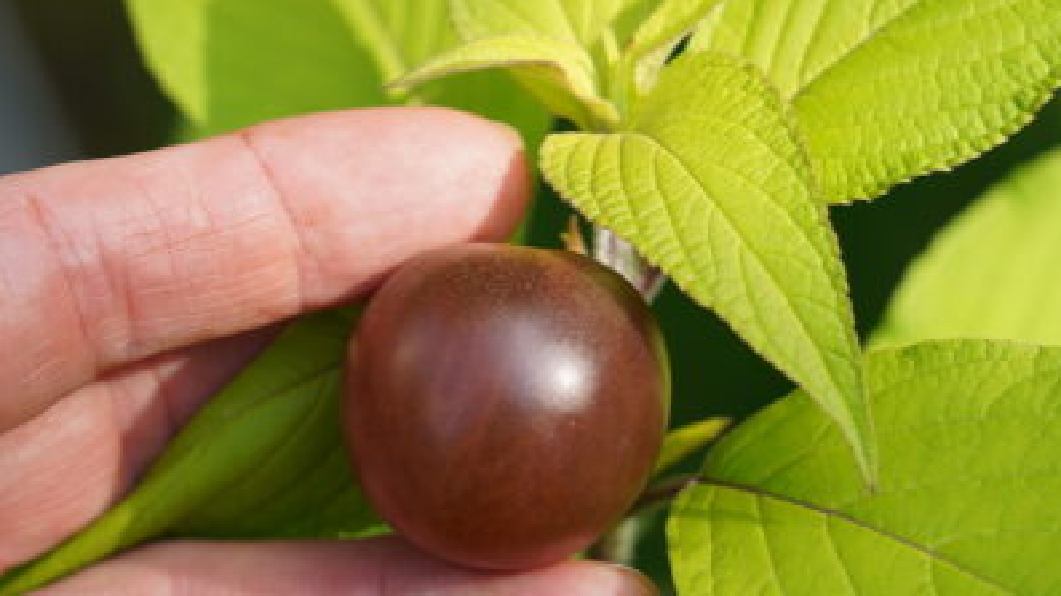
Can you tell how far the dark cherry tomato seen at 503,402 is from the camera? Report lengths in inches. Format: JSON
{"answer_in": 10.7}
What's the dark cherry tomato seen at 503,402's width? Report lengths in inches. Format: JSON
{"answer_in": 1.1}
